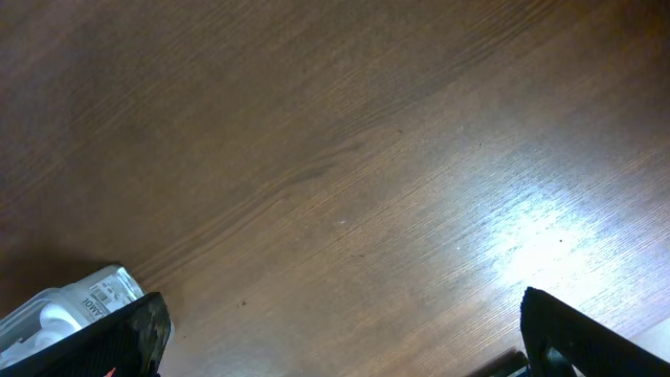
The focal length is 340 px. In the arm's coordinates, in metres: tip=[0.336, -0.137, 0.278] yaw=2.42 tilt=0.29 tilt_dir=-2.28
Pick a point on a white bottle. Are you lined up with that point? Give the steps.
White bottle: at (64, 309)
Going straight down, the gripper lands at: (334, 182)
Offset right in the image ≈ -0.241 m
Offset up in the image ≈ -0.106 m
Image right, in the arm's axes = (cos(yaw), sin(yaw)) = (cos(2.42), sin(2.42)) = (-0.751, 0.661)
Image up, in the arm's axes = (-sin(yaw), cos(yaw)) = (-0.661, -0.751)
Move = offset right × image right + offset up × image up = -0.241 × (-0.751, 0.661) + (-0.106) × (-0.661, -0.751) = (0.251, -0.080) m
New position = tip + move = (0.336, -0.137) + (0.251, -0.080) = (0.587, -0.217) m
Distance to move = √(0.251² + (-0.080)²) = 0.263 m
Lined up (within 0.02 m)? 0.263 ≥ 0.02, so no
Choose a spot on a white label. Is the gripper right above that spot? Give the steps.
White label: at (108, 289)
Going straight down, the gripper lands at: (334, 182)
Offset right in the image ≈ -0.236 m
Offset up in the image ≈ -0.110 m
Image right, in the arm's axes = (cos(yaw), sin(yaw)) = (cos(2.42), sin(2.42)) = (-0.751, 0.661)
Image up, in the arm's axes = (-sin(yaw), cos(yaw)) = (-0.661, -0.751)
Move = offset right × image right + offset up × image up = -0.236 × (-0.751, 0.661) + (-0.110) × (-0.661, -0.751) = (0.250, -0.073) m
New position = tip + move = (0.336, -0.137) + (0.250, -0.073) = (0.586, -0.210) m
Distance to move = √(0.250² + (-0.073)²) = 0.260 m
Lined up (within 0.02 m)? 0.260 ≥ 0.02, so no
